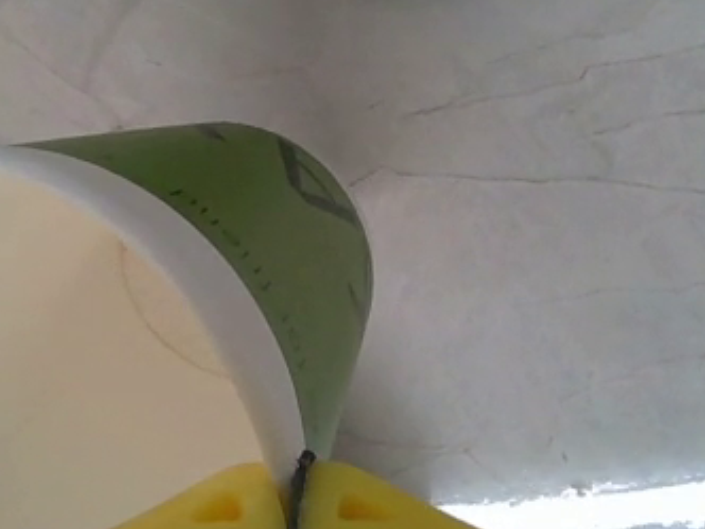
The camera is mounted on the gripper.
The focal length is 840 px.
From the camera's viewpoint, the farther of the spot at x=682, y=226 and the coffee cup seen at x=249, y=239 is the spot at x=682, y=226.
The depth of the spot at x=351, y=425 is 25.8 cm.
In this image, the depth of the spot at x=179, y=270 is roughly 8.4 cm.
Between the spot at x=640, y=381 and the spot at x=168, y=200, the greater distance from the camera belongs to the spot at x=640, y=381.
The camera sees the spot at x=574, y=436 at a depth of 24.4 cm.
